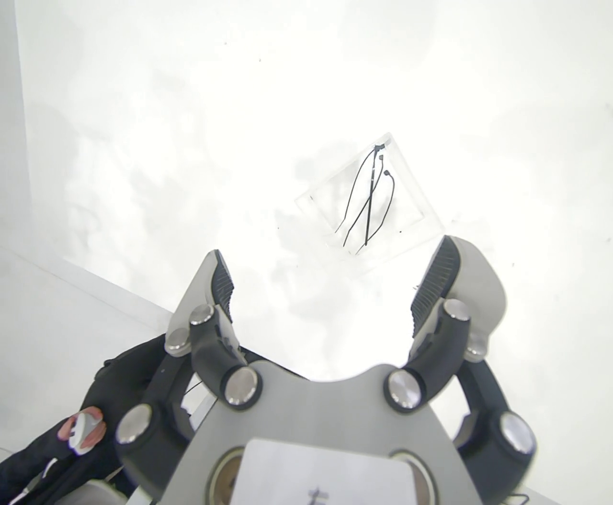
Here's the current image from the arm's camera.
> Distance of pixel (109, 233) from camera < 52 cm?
Yes.
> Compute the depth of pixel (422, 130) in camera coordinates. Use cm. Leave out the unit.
18.5
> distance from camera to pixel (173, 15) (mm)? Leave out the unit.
184
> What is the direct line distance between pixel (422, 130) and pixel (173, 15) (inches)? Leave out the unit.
9.3
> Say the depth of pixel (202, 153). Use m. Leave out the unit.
0.220
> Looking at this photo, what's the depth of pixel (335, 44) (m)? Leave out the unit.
0.174
